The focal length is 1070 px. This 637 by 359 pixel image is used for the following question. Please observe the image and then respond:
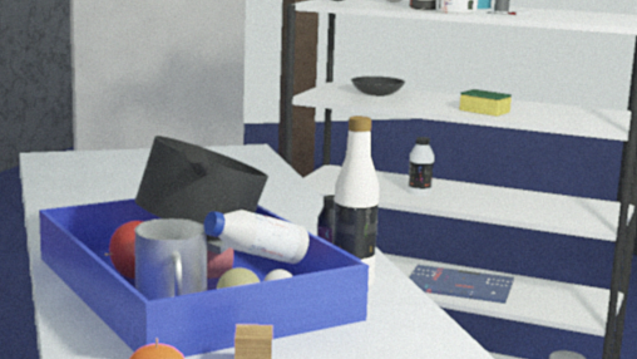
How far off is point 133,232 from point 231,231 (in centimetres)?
16.6

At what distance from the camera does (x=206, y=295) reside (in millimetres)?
1221

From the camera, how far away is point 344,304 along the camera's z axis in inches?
52.34

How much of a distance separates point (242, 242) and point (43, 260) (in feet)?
1.154

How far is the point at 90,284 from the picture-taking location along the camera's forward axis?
134.4 centimetres

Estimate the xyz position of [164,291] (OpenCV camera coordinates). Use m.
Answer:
(-0.191, 0.140, 1.319)

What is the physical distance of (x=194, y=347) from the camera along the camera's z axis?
4.034 ft

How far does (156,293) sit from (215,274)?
0.162 m

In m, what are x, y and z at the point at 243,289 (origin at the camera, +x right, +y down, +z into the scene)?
(-0.088, 0.129, 1.246)

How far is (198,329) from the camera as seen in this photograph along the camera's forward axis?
1.227 meters

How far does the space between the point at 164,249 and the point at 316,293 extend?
19.4cm

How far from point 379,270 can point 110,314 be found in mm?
423

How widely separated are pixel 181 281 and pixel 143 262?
0.068 meters

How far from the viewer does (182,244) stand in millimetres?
1308

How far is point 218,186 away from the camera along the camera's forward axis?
1.422 m

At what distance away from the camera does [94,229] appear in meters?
1.557

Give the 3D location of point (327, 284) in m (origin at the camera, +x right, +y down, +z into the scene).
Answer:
(0.011, 0.129, 1.309)

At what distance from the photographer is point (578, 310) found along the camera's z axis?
89.83 inches
